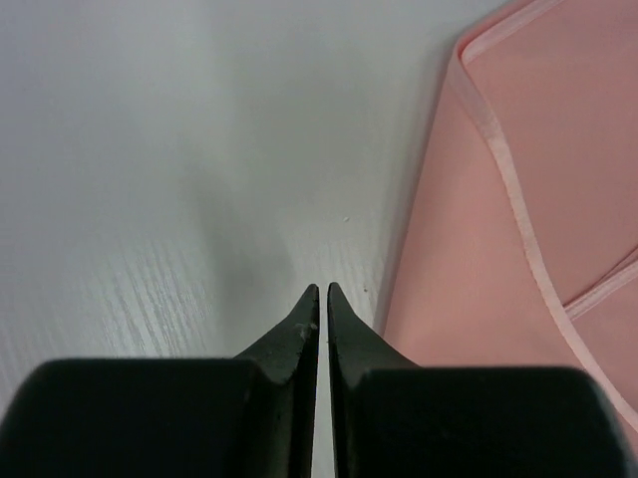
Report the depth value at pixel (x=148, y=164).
159 millimeters
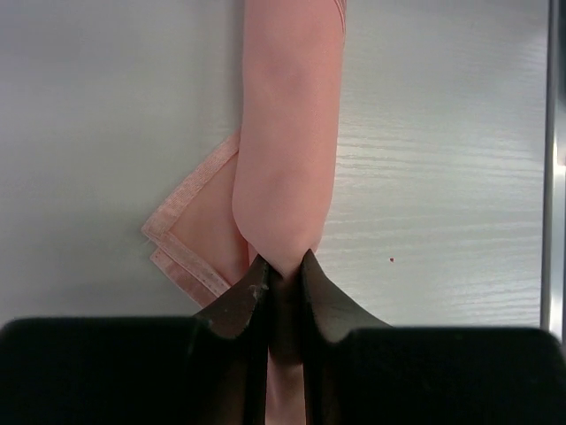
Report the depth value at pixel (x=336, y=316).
81 millimeters
